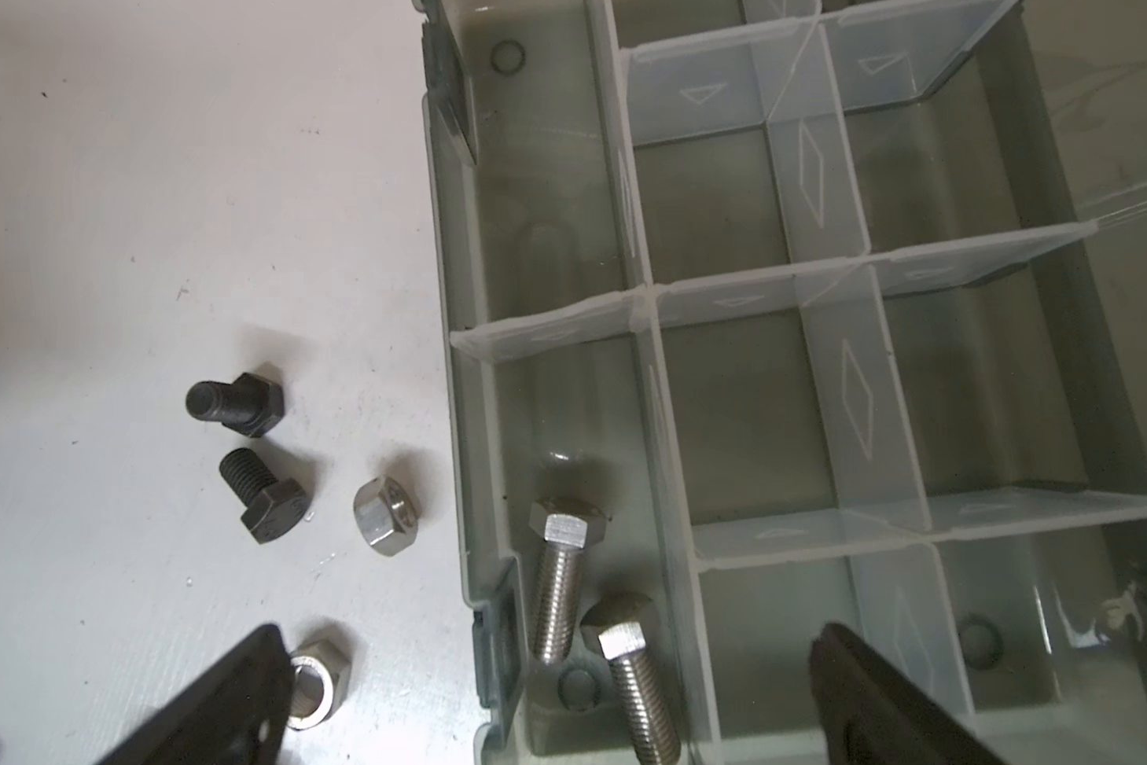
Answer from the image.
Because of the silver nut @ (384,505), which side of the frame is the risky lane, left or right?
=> left
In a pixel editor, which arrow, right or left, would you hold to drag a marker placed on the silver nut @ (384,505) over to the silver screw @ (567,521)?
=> right
